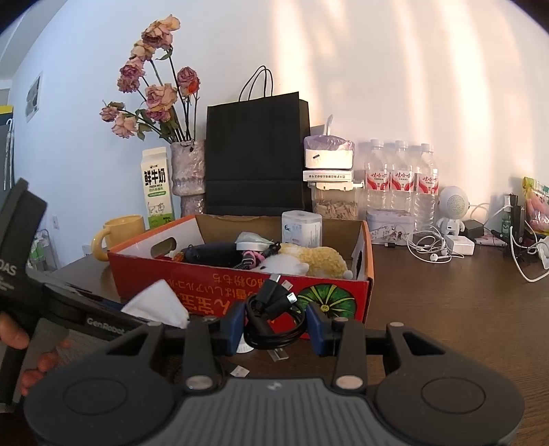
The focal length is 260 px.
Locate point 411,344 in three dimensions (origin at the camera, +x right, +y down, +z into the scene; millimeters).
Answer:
(47, 34, 76)

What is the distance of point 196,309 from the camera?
0.275m

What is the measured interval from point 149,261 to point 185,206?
447 mm

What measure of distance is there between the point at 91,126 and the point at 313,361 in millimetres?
1282

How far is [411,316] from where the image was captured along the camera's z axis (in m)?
0.266

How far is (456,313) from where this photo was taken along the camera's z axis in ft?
0.840

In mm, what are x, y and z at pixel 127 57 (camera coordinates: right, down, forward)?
(-610, -783, 693)

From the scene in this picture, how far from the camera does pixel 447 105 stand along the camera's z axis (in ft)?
1.550

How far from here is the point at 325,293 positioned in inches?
8.56

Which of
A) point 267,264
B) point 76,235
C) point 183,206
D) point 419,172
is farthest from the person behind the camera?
point 76,235

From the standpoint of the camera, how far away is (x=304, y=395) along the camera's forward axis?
5.1 cm

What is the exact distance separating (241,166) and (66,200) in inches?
48.79

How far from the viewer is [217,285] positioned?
0.819 feet

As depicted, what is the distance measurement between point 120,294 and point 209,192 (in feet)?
1.282

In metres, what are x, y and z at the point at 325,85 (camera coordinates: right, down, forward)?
(0.130, -0.424, 0.562)

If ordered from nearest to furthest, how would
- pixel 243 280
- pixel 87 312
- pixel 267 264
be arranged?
1. pixel 87 312
2. pixel 243 280
3. pixel 267 264

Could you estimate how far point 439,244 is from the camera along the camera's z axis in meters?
0.458

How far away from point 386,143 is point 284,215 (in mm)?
354

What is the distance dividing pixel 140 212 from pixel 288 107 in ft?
2.297

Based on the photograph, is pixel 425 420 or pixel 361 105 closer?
pixel 425 420

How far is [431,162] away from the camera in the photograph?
20.10 inches

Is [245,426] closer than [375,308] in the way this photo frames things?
Yes

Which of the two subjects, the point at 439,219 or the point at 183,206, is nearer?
the point at 439,219
